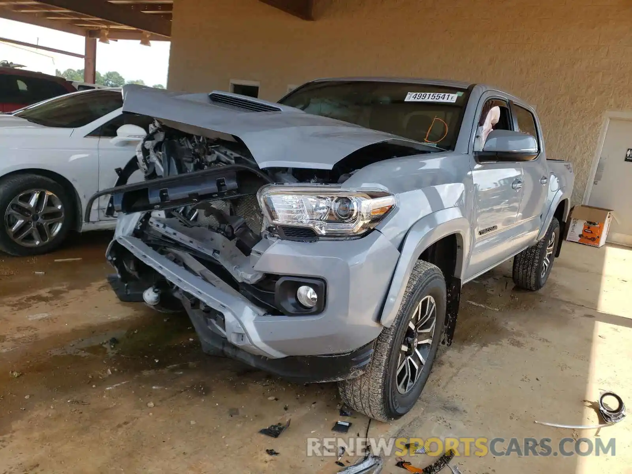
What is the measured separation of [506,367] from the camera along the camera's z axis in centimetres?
331

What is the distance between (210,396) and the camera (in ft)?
8.46

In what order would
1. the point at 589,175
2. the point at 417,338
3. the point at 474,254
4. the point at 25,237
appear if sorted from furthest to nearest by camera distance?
the point at 589,175, the point at 25,237, the point at 474,254, the point at 417,338

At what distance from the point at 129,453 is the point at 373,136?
183 centimetres

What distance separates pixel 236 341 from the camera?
2020 mm

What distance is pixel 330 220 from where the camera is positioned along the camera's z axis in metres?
1.94

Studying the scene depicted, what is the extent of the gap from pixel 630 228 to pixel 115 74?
35.0 m

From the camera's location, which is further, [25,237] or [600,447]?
[25,237]

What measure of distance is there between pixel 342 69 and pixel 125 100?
807 centimetres

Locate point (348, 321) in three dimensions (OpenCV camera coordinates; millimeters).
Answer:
(129, 340, 1920)

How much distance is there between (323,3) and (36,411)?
9.84 m

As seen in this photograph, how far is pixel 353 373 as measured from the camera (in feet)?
7.00

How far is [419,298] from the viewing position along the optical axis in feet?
7.68

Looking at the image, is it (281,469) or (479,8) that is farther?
(479,8)

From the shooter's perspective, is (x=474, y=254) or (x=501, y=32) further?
(x=501, y=32)

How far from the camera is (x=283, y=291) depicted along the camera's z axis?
1.97 meters

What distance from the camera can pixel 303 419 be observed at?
2479 millimetres

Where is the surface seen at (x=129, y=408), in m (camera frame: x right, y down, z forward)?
(-0.94, 0.86, 2.41)

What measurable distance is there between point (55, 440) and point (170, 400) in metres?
0.55

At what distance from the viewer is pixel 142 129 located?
150 inches

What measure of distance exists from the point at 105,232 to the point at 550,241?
4.92 m

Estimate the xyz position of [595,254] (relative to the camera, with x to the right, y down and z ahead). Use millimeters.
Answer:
(4329, 273, 7422)

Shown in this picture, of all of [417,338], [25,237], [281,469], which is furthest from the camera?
[25,237]
